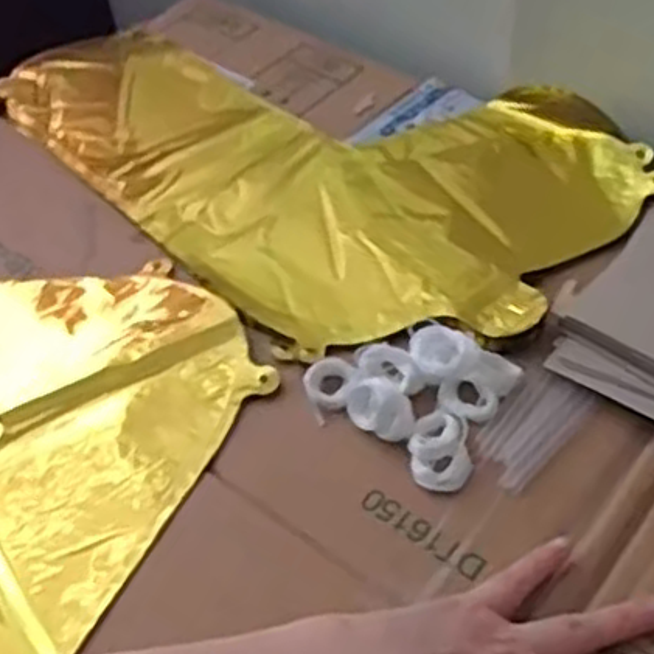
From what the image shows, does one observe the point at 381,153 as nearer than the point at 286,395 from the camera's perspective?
No

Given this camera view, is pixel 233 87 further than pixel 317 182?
Yes

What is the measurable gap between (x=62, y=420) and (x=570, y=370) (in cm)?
25.5

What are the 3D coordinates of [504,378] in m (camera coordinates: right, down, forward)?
(0.089, 0.026, 0.490)

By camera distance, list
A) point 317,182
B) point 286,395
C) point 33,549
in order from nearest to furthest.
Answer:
point 33,549 < point 286,395 < point 317,182

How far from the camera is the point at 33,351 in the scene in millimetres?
547

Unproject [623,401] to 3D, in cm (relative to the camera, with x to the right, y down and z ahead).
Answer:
(14.6, 3.7, 48.3)

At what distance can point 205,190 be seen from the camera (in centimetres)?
60.8

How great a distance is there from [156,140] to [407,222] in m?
0.185

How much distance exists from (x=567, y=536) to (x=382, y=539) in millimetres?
83

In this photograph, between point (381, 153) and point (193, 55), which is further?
point (193, 55)

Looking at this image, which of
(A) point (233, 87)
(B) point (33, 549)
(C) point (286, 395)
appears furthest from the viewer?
(A) point (233, 87)

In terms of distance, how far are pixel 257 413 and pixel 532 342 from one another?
14.5 cm

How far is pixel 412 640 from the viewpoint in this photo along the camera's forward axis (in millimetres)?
348

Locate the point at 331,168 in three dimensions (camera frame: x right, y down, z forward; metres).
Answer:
(0.003, -0.097, 0.613)

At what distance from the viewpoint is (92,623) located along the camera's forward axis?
41.9cm

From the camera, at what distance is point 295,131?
644mm

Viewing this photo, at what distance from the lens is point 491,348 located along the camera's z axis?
0.503m

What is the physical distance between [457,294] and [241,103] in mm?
234

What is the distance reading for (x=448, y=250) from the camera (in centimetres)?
54.7

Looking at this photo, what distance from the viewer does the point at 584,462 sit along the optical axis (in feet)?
1.516

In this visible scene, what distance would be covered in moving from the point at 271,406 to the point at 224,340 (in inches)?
1.88

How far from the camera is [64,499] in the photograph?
0.458 meters
